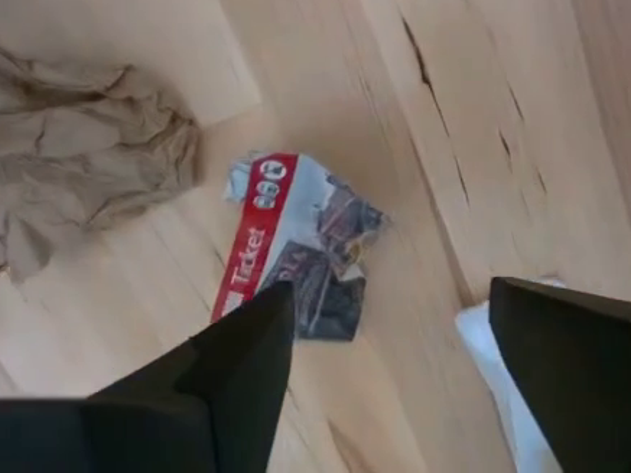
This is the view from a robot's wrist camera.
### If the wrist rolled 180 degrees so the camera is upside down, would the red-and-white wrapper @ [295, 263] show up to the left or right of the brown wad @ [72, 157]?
left

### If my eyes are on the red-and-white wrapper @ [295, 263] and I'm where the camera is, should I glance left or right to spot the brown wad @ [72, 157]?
left

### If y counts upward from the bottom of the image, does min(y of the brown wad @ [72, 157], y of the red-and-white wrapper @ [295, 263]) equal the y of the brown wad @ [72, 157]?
no

